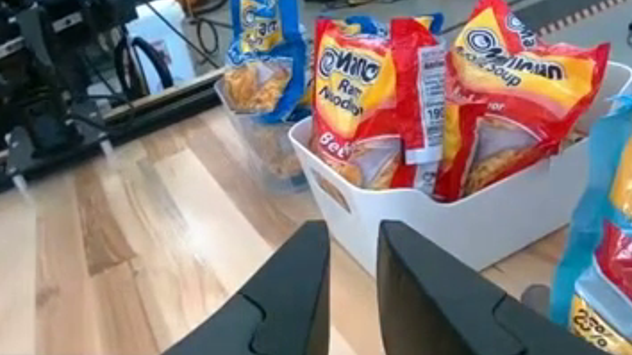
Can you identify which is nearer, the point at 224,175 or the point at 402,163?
the point at 402,163

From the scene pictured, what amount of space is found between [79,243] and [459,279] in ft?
1.475

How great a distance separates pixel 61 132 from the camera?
666 mm

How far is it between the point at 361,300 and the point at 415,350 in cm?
26.1

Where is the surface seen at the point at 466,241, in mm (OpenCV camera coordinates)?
(85, 36, 332)

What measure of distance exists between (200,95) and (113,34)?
148 millimetres

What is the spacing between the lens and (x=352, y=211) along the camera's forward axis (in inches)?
13.03

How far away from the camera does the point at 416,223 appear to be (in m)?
0.320

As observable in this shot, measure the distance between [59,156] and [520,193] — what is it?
1.659ft

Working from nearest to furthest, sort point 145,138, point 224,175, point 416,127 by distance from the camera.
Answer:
1. point 416,127
2. point 224,175
3. point 145,138

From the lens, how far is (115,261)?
43.9 cm

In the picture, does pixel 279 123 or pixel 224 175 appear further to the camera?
pixel 224 175

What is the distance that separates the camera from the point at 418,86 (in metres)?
0.292

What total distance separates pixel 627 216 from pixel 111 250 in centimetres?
37.2

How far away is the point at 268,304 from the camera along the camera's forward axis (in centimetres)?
7.1

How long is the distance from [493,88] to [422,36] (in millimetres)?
88

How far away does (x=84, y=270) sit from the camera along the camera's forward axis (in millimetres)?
437

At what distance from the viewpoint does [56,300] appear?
0.410 m

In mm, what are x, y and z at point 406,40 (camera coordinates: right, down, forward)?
(46, -70, 292)

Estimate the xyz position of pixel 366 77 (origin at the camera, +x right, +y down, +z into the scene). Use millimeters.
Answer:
(27, -54, 312)

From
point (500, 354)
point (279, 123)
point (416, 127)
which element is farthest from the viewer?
point (279, 123)

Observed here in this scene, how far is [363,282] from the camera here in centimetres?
35.1

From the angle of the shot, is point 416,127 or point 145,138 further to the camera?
point 145,138
